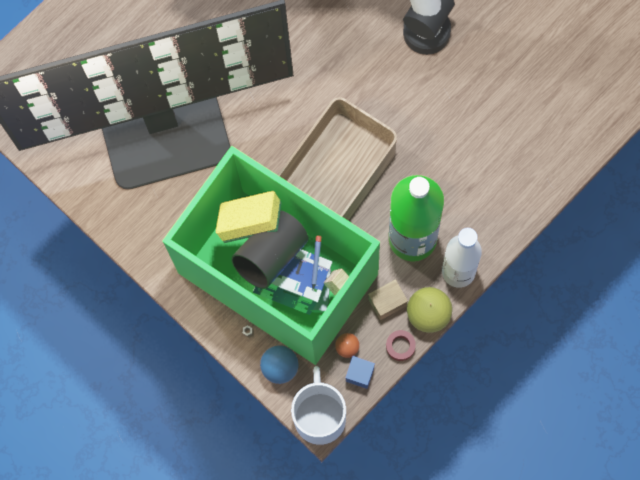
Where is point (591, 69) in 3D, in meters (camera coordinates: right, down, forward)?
(0.503, -0.316, 2.767)

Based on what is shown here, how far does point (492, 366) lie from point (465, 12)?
0.829 meters

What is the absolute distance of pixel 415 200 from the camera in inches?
94.98

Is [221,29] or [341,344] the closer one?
[221,29]

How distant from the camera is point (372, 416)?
3.211 metres

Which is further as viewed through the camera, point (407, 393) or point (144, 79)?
point (407, 393)

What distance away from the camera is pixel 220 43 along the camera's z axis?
7.945 ft

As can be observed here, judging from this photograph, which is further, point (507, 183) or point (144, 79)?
point (507, 183)

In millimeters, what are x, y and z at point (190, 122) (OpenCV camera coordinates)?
(-239, -216, 2749)

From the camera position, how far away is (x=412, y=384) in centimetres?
322.7

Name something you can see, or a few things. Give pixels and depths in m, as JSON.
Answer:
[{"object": "block", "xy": [387, 299], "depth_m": 2.622}, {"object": "mug", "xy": [270, 252], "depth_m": 2.472}]

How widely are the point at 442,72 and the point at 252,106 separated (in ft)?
1.176

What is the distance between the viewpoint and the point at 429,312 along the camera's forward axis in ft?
8.464

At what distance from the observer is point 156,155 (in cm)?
273.4

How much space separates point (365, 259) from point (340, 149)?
345mm

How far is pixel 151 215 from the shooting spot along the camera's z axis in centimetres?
271.4

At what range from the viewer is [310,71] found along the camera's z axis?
9.122 feet

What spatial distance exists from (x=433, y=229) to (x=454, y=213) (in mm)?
197
